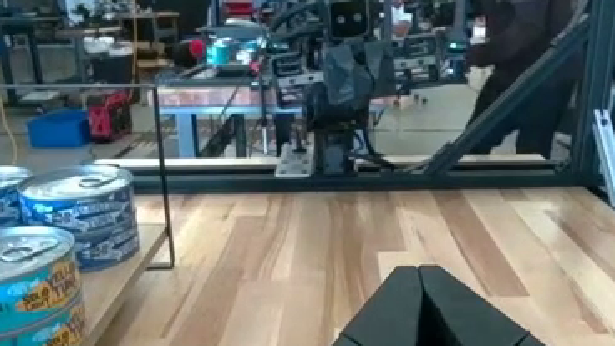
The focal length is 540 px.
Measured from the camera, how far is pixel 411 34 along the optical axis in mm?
598

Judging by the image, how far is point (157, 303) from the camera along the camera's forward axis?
1.600 feet

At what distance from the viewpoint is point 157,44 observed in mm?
4260

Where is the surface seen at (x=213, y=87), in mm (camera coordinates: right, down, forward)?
(-294, -271, 1799)

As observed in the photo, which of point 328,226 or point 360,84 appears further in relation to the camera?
point 328,226

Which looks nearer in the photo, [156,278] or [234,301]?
[234,301]

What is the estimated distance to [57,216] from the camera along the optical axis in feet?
1.44

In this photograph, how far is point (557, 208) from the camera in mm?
664

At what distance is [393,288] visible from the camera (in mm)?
91

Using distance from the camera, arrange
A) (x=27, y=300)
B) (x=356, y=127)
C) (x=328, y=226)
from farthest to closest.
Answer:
1. (x=356, y=127)
2. (x=328, y=226)
3. (x=27, y=300)

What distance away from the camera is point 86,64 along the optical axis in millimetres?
4369

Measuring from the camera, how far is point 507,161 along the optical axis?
2.588 feet

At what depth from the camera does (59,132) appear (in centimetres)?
439.3

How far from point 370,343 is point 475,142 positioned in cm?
71.1

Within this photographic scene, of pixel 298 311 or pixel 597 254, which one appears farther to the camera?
pixel 597 254

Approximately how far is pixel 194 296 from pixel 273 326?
91mm

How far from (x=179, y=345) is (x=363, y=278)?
7.02 inches

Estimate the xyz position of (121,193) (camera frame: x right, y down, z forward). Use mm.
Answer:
(-150, 17, 463)

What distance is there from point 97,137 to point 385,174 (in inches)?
162.32

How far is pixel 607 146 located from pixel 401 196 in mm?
284

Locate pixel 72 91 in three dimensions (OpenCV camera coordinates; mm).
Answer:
(-1760, -615, 4378)

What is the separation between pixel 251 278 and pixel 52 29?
14.230ft

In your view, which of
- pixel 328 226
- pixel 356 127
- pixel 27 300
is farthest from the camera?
pixel 356 127
